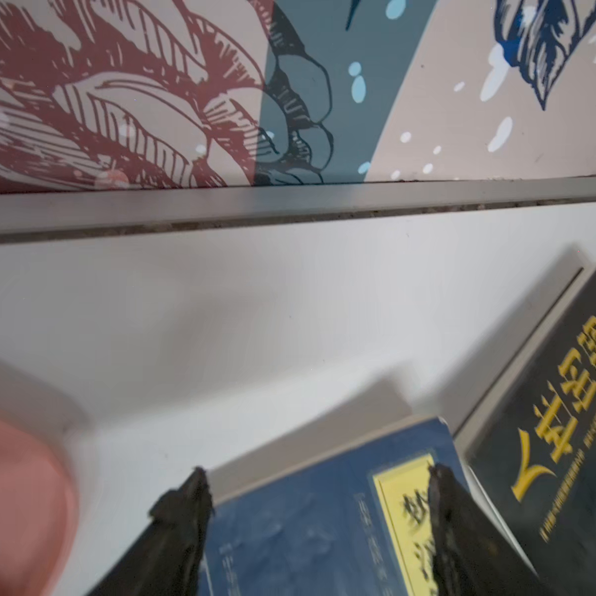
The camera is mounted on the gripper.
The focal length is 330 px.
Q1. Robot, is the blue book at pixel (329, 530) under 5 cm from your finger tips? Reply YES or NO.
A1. NO

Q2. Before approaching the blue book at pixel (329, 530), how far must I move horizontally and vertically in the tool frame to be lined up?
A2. 0.6 cm to the right, then 6.4 cm down

